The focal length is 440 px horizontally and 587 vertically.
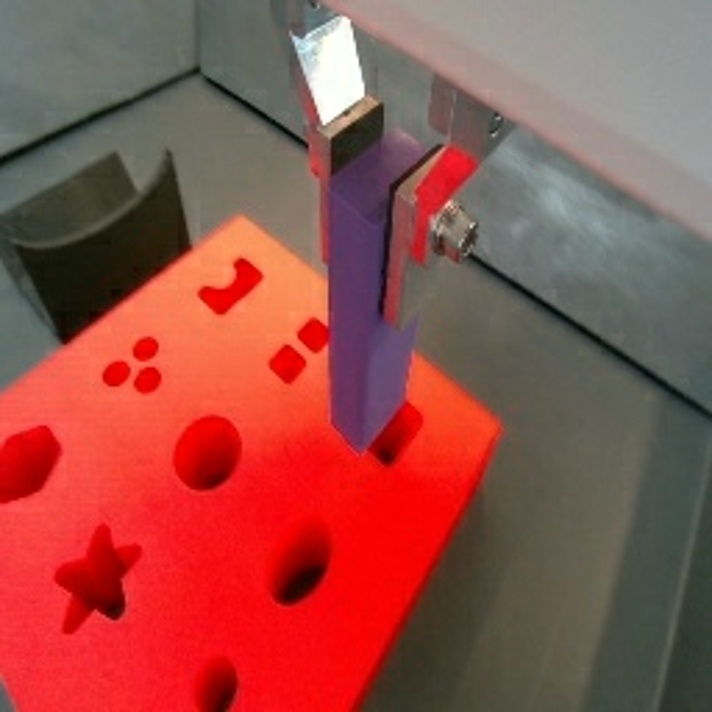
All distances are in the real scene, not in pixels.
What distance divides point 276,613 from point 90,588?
9.5cm

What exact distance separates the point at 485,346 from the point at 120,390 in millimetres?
263

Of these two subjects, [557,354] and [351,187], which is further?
[557,354]

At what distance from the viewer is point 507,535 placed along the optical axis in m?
0.27

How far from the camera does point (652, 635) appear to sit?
0.24m

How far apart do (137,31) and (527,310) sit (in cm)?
50.9

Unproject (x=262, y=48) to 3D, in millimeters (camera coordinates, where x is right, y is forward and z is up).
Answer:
(-97, 497, 267)

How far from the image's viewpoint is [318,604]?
198 millimetres

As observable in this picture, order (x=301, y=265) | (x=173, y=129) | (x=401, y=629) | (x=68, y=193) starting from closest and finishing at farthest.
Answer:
(x=401, y=629) → (x=301, y=265) → (x=68, y=193) → (x=173, y=129)

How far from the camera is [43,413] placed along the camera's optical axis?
242 millimetres

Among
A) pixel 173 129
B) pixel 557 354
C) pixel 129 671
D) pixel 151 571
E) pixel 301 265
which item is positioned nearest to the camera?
pixel 129 671

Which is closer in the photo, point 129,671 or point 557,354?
point 129,671

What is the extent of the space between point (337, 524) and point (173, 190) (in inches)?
9.88

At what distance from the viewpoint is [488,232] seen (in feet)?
1.30

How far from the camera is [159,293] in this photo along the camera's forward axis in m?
0.29

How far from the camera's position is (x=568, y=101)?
63 millimetres

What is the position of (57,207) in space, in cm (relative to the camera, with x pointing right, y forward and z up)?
(-25.2, 37.3, 9.9)

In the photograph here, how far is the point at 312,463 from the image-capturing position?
0.769 feet

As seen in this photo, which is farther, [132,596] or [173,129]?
[173,129]

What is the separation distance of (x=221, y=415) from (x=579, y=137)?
0.712 feet

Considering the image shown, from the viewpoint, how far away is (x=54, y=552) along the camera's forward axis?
20.4 cm

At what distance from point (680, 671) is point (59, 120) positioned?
2.138 ft

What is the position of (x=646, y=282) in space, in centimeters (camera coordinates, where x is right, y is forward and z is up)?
(23.6, 34.0, 4.5)
